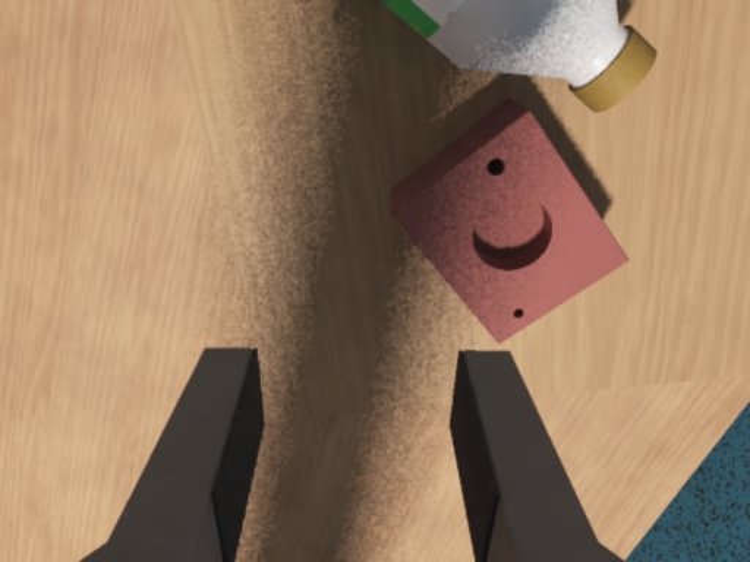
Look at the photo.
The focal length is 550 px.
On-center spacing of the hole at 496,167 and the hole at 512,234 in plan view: 3.1 cm
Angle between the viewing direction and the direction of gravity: 25°
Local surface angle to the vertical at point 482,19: 54°
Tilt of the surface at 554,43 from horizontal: 40°
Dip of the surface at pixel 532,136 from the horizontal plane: 0°
